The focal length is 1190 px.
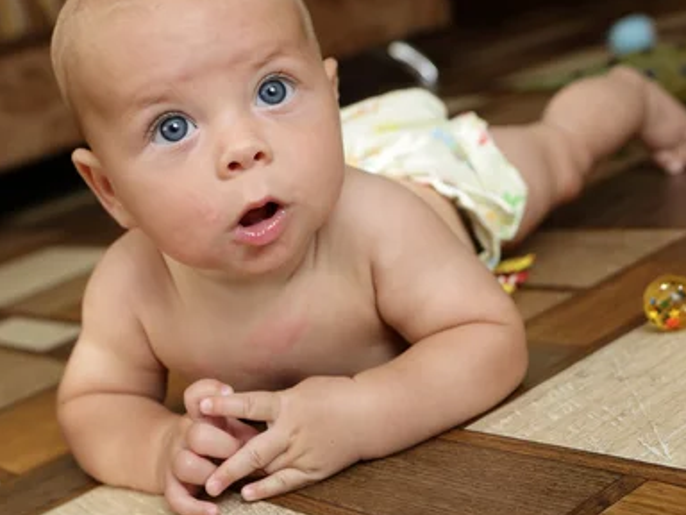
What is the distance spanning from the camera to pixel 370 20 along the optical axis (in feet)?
7.60

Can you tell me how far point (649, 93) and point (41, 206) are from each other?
1225mm

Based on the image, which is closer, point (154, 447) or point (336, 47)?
point (154, 447)

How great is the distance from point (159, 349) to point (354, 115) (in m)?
0.33

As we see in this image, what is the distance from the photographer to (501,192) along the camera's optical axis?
0.94 meters

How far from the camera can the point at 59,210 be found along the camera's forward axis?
194 cm

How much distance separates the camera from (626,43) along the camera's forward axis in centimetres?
196

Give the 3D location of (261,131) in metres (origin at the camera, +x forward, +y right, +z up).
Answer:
(0.61, -0.04, 0.06)

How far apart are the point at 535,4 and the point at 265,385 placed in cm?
305

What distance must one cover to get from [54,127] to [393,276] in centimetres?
132

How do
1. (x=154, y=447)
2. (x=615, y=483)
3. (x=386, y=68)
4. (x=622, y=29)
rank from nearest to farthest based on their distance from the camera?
(x=615, y=483) → (x=154, y=447) → (x=622, y=29) → (x=386, y=68)

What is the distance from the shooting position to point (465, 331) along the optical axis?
0.68 metres

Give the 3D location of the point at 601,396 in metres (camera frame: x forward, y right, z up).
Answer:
(0.66, 0.14, -0.08)

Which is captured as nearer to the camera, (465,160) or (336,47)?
(465,160)

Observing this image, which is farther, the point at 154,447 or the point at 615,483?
the point at 154,447

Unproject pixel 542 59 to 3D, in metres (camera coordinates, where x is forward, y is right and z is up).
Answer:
(2.30, 0.38, 0.38)

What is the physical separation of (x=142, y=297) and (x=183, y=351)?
0.05m

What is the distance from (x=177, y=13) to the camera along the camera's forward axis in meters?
0.60

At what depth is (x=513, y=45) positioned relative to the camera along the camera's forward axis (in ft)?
8.80

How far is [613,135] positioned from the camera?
107 cm

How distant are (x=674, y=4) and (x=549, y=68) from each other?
81 cm

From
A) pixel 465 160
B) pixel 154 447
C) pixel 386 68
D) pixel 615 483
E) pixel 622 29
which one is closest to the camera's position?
pixel 615 483

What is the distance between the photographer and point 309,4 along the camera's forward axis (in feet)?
7.32
